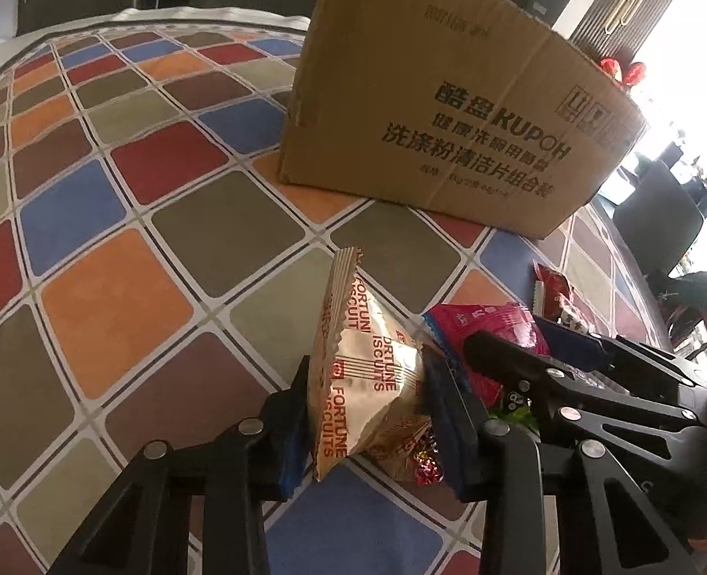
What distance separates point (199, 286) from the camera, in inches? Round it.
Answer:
Approx. 6 in.
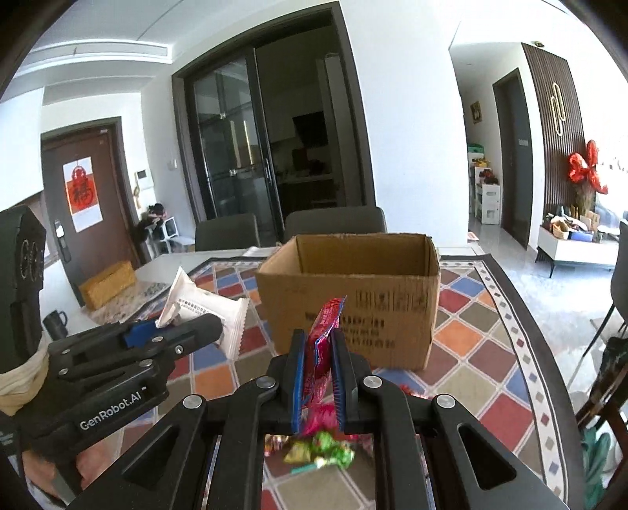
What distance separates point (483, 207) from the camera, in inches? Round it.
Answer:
Approx. 110 in.
